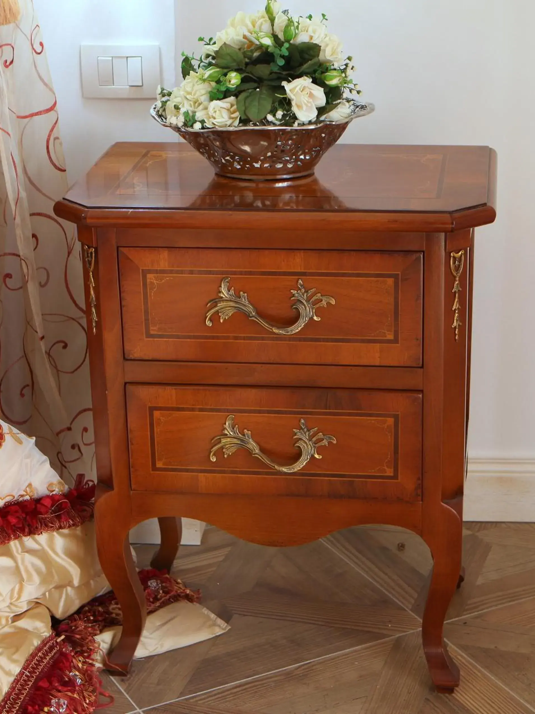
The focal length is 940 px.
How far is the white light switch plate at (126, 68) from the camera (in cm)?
158.9
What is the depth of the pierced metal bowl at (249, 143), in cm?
123.3
